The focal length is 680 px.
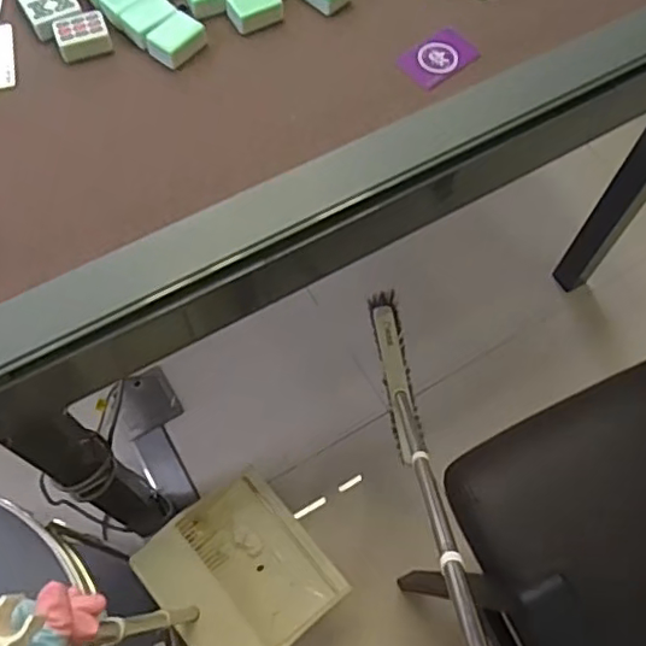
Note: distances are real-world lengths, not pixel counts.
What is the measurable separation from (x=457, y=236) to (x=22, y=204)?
3.492 feet

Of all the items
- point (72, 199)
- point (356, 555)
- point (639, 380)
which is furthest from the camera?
point (356, 555)

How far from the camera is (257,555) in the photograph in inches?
43.19

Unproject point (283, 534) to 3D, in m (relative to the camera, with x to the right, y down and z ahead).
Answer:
(-0.064, 0.348, 1.112)

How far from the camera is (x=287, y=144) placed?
2.342 feet

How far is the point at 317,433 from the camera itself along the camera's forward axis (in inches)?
59.04

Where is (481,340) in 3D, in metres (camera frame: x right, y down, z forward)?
(0.356, 0.039, 1.517)

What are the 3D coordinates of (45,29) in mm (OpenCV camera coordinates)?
(-304, -321, 740)

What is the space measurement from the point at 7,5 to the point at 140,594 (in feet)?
2.559

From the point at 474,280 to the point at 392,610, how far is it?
724 millimetres

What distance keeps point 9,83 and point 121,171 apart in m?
0.180

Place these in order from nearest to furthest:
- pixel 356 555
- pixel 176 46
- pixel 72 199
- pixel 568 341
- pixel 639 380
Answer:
pixel 72 199 → pixel 176 46 → pixel 639 380 → pixel 356 555 → pixel 568 341

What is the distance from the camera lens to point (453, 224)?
154.0cm

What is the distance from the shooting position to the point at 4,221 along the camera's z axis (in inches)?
25.40

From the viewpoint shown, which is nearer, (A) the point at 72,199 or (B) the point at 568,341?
(A) the point at 72,199

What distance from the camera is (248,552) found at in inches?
43.16

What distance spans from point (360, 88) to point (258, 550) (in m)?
0.737

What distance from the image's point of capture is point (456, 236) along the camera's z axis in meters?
1.536

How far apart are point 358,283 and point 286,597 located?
2.277 ft

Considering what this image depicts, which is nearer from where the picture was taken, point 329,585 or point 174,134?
point 174,134

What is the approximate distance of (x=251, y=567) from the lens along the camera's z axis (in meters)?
1.089

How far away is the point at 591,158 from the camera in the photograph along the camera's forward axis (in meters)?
1.447

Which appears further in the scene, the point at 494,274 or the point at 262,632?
the point at 494,274
